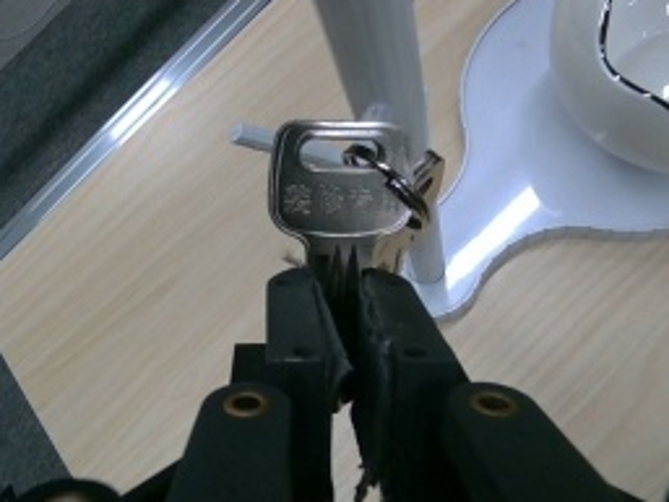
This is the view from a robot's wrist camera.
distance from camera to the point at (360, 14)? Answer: Around 12.2 cm.
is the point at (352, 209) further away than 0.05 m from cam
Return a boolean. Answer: True
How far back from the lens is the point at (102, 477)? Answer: About 32.4 cm from the camera.
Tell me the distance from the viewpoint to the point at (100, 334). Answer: Estimated at 35.6 cm.
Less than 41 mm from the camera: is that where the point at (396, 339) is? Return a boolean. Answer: False
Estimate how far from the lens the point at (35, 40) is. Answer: I'd say 143.2 cm.
